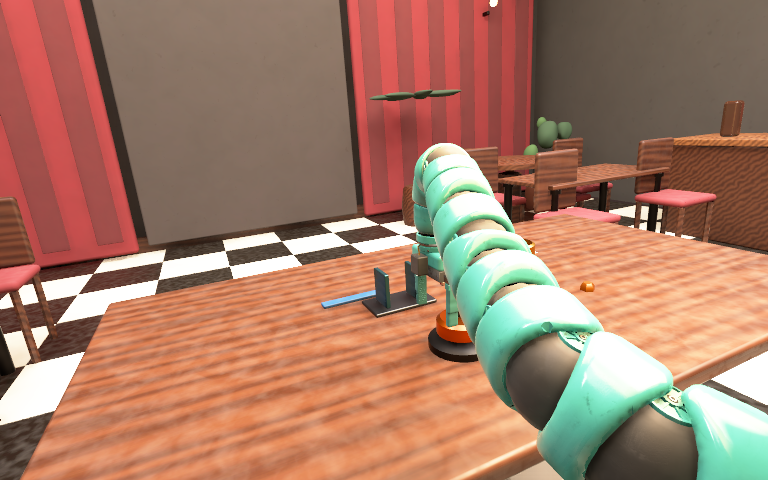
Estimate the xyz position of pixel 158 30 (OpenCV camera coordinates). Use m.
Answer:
(-2.297, -2.134, 4.190)

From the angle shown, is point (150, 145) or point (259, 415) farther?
point (150, 145)

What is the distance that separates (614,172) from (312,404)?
3.46 metres

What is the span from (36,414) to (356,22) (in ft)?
15.58

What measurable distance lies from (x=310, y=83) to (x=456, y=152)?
4.74 meters

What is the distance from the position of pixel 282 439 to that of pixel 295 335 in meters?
0.33

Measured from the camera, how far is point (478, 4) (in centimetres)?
555.1

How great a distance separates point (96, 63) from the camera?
14.147 ft

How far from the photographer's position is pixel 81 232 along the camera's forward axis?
14.020 feet

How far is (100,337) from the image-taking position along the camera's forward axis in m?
0.99

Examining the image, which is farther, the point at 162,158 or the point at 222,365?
the point at 162,158

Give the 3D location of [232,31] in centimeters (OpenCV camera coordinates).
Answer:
(-164.3, -226.1, 446.1)

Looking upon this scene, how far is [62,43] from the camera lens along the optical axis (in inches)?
152.43

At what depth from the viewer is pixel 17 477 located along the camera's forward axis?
1.61 metres

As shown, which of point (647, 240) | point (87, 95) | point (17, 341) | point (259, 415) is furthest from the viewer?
point (87, 95)

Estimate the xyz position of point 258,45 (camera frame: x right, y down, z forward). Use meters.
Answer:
(-1.402, -2.173, 4.594)

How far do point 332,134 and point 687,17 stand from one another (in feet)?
13.78

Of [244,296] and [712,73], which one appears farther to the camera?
[712,73]

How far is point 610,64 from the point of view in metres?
5.45

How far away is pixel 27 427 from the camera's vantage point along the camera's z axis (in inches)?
74.46

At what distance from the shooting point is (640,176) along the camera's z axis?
3.40 meters

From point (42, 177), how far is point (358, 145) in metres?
3.49

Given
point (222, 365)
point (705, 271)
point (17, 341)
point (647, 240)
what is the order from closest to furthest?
point (222, 365), point (705, 271), point (647, 240), point (17, 341)
